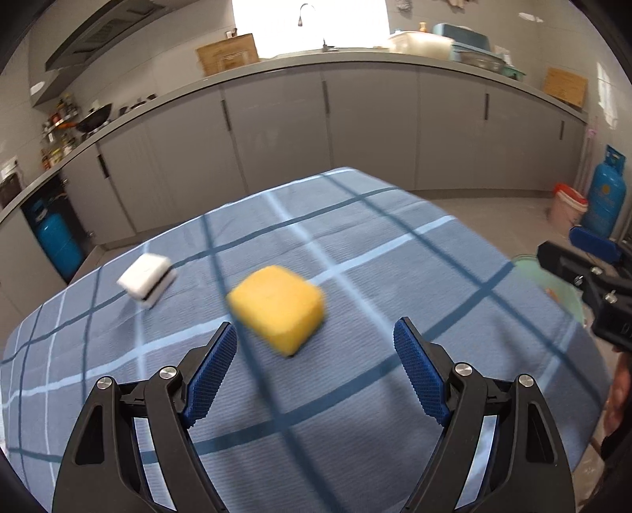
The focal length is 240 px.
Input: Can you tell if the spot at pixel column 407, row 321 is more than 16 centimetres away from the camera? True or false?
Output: False
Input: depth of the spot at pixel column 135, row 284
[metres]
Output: 0.206 metres
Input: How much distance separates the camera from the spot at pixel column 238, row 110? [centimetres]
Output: 86.8 centimetres
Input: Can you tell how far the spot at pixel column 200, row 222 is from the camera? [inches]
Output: 13.0 inches
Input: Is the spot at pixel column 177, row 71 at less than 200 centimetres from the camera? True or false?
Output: True
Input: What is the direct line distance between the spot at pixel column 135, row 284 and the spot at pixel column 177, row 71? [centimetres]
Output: 166.6 centimetres
